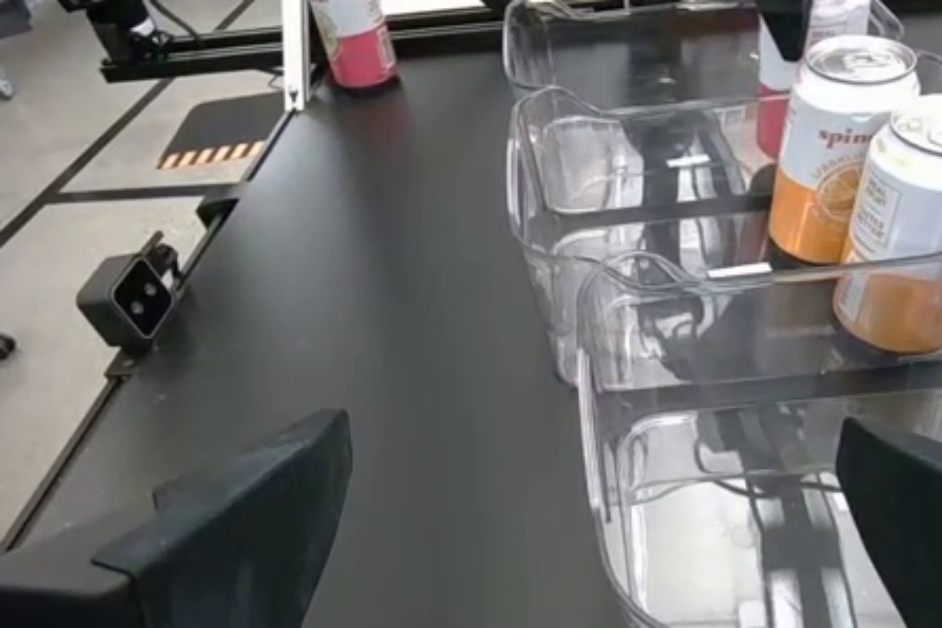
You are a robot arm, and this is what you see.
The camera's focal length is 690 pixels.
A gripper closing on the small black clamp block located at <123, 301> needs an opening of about 0.053 meters.
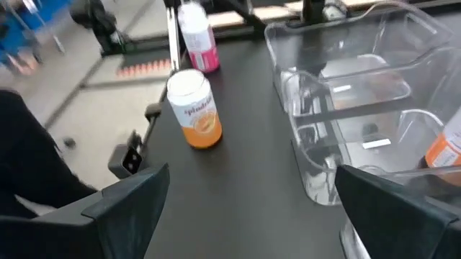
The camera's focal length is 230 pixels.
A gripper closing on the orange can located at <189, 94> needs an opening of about 0.062 meters.
